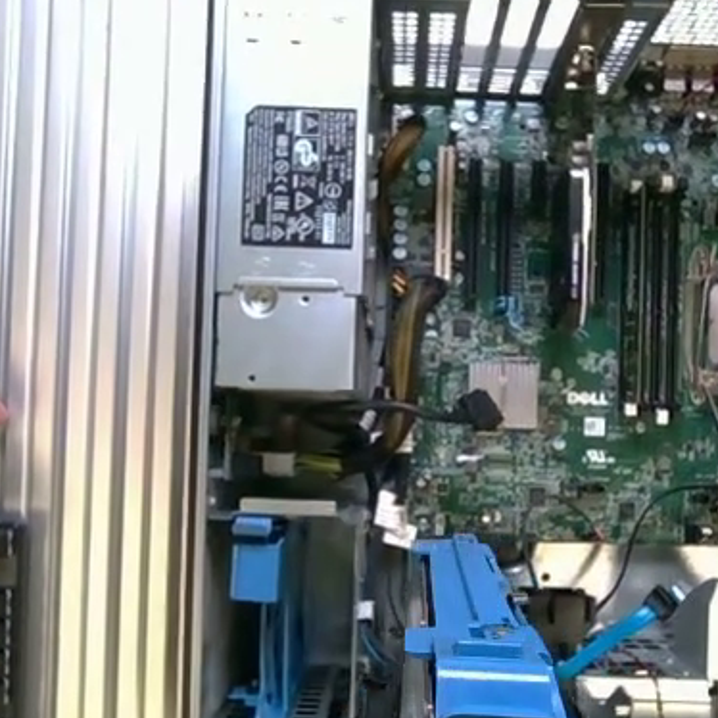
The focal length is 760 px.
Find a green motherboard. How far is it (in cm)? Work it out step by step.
Pixel: (659, 265)
Edge pixels: (636, 100), (636, 519)
Apparent span = 519 - 100 = 419 px
Physical span ≈ 27.4 cm
Distance from the camera = focal length · physical span / apparent span = 760 · 27.4 / 419 = 49.7 cm
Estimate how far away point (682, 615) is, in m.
0.438
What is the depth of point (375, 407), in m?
0.399
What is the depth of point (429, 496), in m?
0.490
